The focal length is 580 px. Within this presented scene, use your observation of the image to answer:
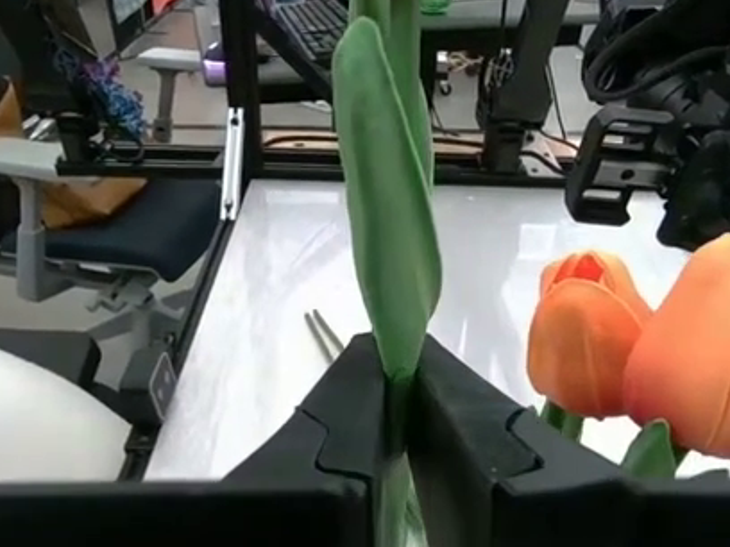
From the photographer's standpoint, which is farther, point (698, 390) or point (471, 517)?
point (698, 390)

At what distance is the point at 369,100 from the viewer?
8.5cm

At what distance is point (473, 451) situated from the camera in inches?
2.54

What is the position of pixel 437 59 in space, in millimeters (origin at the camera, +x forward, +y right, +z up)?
(1118, 139, 415)

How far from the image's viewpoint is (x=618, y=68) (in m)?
0.365

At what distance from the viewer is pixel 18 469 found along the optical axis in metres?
0.587

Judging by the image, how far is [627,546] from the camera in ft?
0.120

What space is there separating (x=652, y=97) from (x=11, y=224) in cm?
128.1

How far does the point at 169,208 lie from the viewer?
51.88 inches

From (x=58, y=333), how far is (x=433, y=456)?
858 millimetres

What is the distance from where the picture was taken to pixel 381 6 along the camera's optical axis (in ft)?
0.295

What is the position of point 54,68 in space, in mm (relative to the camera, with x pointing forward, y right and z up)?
(698, -391, 258)

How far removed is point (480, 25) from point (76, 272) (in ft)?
3.224

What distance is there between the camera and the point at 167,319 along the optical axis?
50.67 inches

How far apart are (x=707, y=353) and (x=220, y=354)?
1.595 feet

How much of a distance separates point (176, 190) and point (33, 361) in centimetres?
70.5

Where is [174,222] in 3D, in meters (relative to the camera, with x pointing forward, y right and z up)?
(1.266, -0.425, 0.114)

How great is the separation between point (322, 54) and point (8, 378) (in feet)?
2.484

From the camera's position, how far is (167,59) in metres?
1.534

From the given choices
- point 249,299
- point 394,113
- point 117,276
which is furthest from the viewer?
point 117,276

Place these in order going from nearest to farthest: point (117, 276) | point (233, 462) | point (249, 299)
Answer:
point (233, 462)
point (249, 299)
point (117, 276)

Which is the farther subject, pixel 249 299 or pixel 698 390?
pixel 249 299

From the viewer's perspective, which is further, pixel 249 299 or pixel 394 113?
pixel 249 299
